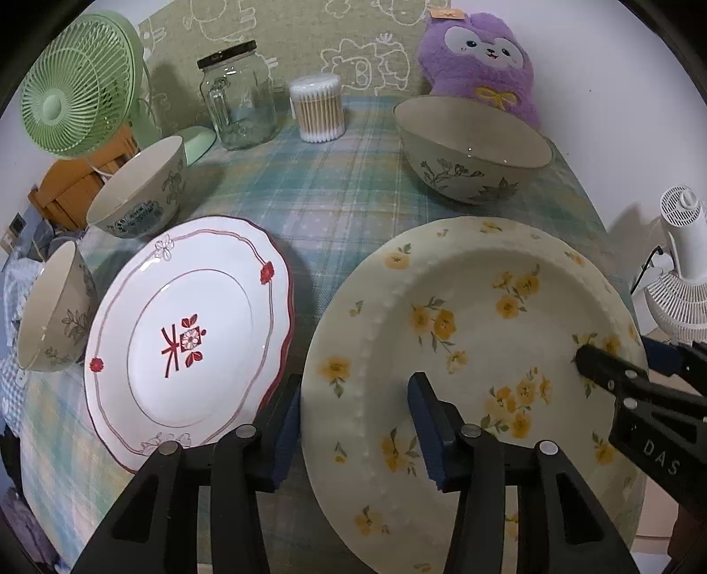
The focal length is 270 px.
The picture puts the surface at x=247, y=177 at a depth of 24 centimeters.
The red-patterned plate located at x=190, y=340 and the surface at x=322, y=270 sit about 10 centimeters from each other.
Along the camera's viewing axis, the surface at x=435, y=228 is 14 centimeters out.
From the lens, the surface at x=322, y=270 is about 18 centimeters away.
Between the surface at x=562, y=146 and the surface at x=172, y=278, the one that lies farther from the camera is the surface at x=562, y=146.
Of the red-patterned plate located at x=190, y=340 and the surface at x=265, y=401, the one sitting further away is the red-patterned plate located at x=190, y=340.
